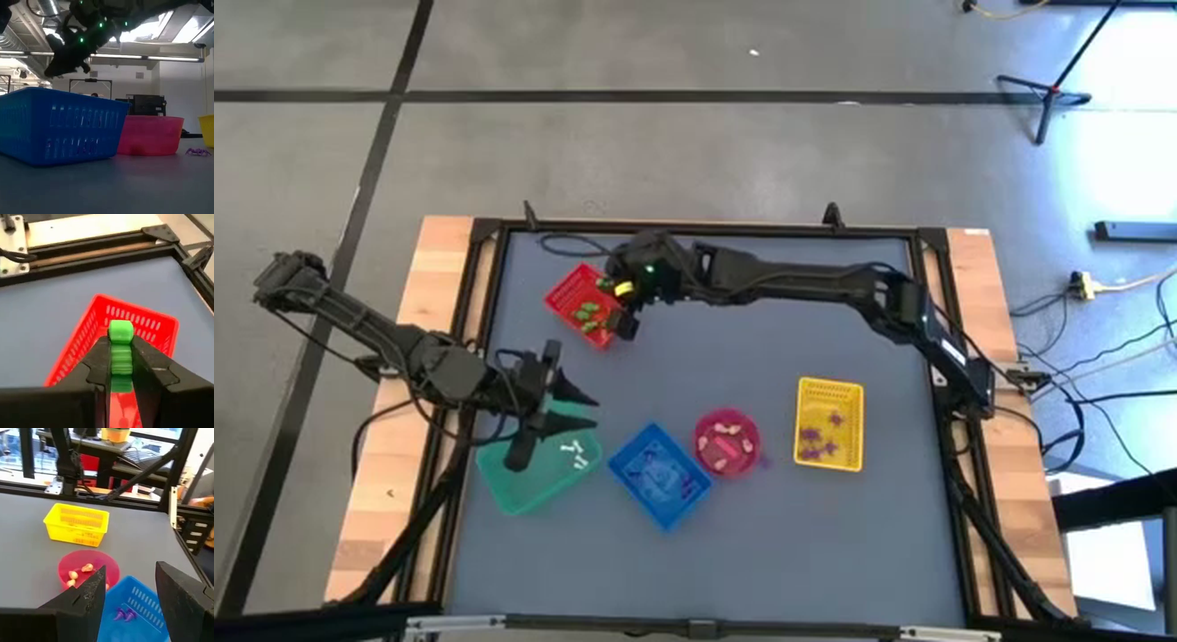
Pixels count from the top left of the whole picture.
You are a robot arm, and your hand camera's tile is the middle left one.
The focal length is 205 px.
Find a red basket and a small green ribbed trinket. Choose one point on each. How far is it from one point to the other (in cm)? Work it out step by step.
Red basket: at (141, 327), depth: about 27.9 cm
Small green ribbed trinket: at (119, 347), depth: about 9.7 cm
Offset in the image plane: about 4.8 cm
Depth offset = 27.9 - 9.7 = 18.2 cm
Total distance = sqrt(offset in the image plane^2 + depth offset^2) = sqrt(4.8^2 + 18.2^2) = 18.8 cm
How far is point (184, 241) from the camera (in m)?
1.710
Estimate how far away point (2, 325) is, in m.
0.313
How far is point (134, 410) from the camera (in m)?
0.242
